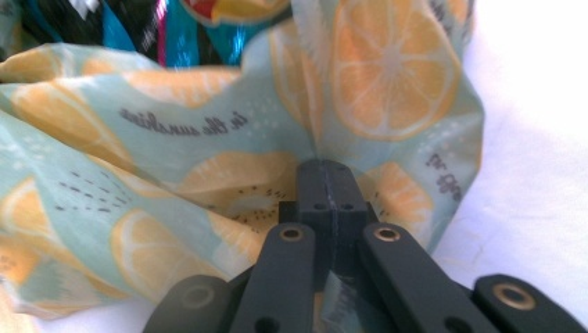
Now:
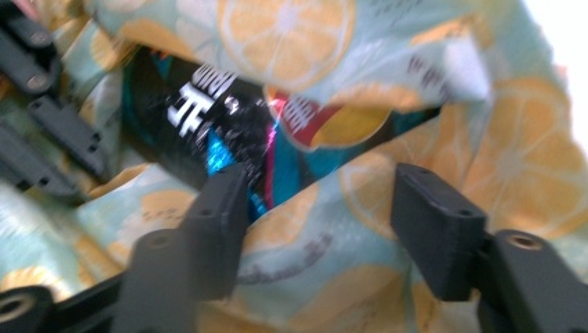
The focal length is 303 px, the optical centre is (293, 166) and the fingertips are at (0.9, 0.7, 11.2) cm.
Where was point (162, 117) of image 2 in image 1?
[64, 4]
